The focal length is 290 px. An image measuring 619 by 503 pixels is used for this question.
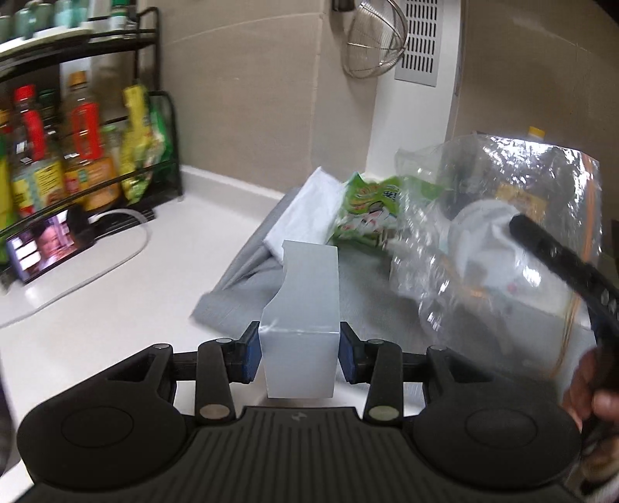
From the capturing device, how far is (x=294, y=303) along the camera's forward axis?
0.146 meters

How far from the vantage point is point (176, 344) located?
269mm

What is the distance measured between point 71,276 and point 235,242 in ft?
0.896

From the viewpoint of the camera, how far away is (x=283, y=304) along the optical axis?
5.68 inches

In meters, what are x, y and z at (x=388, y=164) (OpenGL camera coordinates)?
(0.176, 0.196, -0.556)

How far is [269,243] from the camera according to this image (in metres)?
0.353

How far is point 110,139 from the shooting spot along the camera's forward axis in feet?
1.373

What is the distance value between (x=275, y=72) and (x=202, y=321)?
13.65 inches

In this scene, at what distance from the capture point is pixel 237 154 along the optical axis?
1.524 ft

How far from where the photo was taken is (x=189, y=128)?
0.498 metres

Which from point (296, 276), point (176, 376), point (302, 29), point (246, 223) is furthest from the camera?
point (246, 223)

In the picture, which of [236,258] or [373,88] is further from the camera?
[373,88]

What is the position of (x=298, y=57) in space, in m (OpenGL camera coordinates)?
(-0.006, 0.274, -0.322)

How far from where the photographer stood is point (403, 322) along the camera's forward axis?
1.009ft

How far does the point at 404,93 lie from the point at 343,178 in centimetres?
21.5

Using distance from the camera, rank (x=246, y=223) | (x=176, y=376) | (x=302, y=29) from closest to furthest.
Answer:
(x=176, y=376) < (x=302, y=29) < (x=246, y=223)

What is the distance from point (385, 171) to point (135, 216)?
0.499 metres

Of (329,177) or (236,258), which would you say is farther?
(329,177)

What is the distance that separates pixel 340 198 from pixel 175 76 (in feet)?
1.376

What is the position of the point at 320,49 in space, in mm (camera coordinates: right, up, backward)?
(23, 276, -305)

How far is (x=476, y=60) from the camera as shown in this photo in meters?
0.446

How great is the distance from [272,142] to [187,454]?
42.8 cm

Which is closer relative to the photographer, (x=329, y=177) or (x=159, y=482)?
(x=159, y=482)
